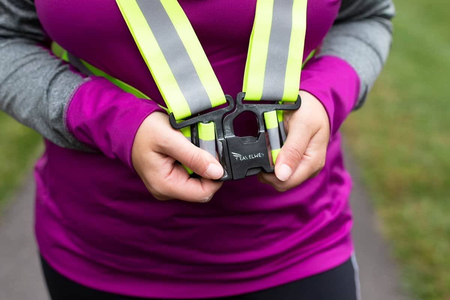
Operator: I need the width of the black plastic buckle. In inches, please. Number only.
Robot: 3.9
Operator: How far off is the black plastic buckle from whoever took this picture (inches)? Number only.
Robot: 31.5
